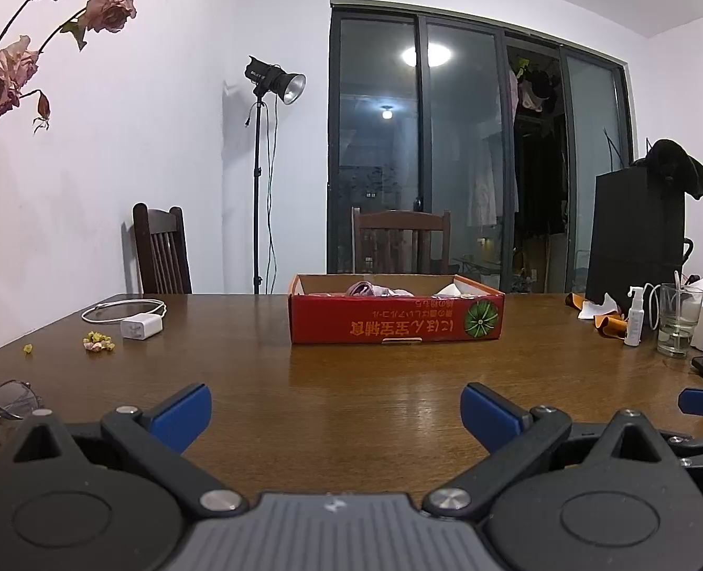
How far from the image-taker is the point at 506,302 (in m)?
0.86

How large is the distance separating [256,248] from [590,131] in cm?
245.7

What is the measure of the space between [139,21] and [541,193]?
255.1 centimetres

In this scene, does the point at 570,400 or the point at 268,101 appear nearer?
the point at 570,400

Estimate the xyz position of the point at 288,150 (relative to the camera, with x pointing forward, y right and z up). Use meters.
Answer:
(2.108, -0.354, 0.763)

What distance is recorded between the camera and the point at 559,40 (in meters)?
2.12

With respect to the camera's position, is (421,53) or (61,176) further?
(421,53)

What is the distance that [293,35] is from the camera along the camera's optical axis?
6.541 feet

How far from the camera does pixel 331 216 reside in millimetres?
2301

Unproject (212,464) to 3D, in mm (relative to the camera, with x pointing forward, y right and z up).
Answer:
(260, -103, -134)

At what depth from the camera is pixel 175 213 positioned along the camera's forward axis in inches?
49.74

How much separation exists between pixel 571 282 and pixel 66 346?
2.87m

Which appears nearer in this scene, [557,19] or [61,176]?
[61,176]

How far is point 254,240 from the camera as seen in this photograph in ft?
6.49

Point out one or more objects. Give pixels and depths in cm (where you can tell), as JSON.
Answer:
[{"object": "dark glass doors", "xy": [475, 150]}, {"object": "table", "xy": [338, 385], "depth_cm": 41.7}]

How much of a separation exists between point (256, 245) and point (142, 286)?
3.151 ft

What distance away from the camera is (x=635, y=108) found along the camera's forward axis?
223.2 centimetres

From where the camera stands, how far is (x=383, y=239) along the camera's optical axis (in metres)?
1.69
